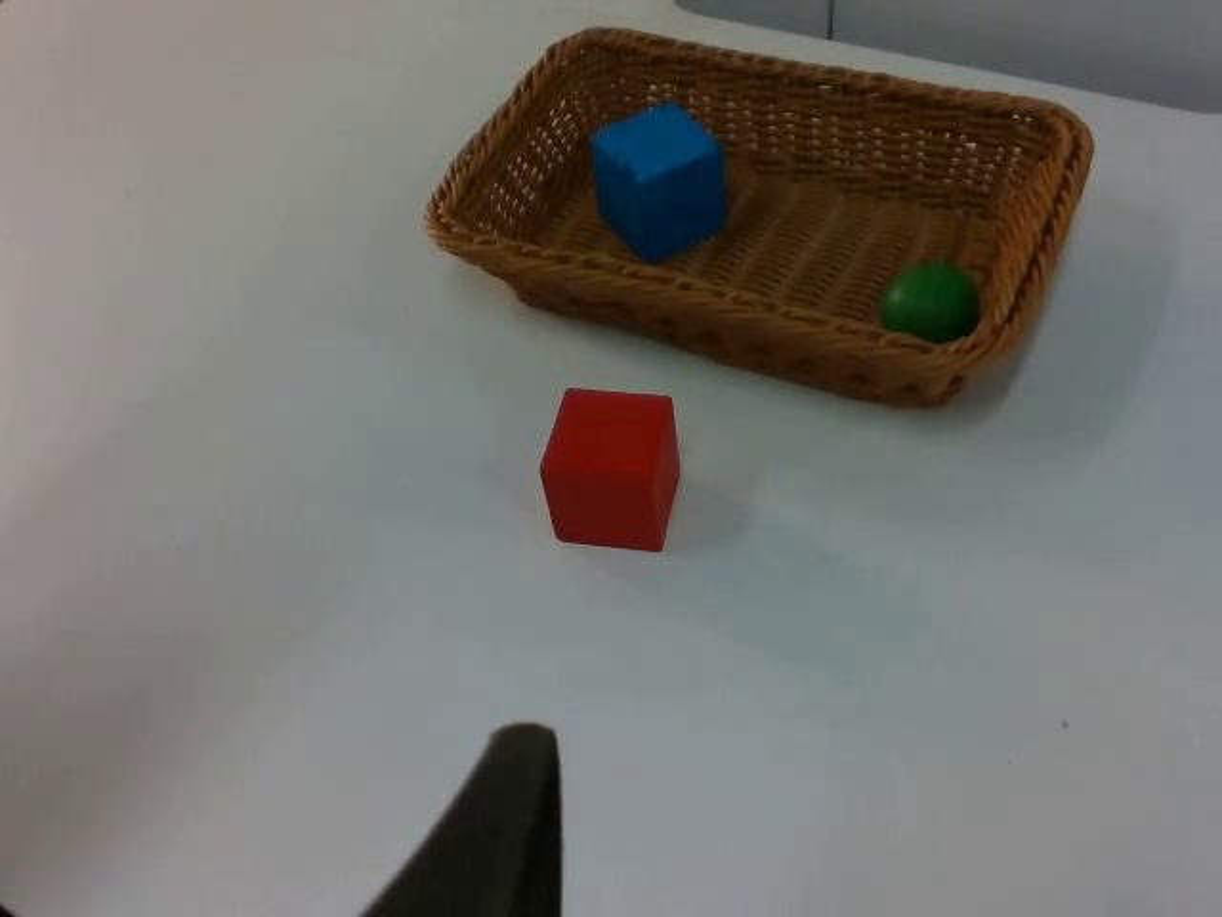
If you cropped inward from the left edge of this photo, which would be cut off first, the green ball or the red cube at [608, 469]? the red cube
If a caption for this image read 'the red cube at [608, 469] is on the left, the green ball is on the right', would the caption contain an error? no
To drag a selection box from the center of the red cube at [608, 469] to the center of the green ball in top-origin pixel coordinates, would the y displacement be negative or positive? negative
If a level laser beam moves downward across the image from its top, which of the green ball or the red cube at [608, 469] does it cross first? the green ball
